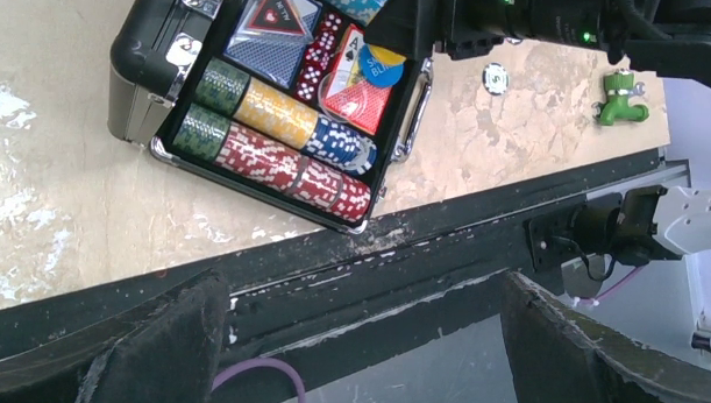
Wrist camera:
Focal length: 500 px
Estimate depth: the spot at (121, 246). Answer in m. 0.426 meters from the camera.
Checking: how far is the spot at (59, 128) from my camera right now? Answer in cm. It's about 40.5 centimeters away.
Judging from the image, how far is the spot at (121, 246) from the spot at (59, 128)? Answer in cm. About 10.3 centimeters, straight-line.
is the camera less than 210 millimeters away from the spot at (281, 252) No
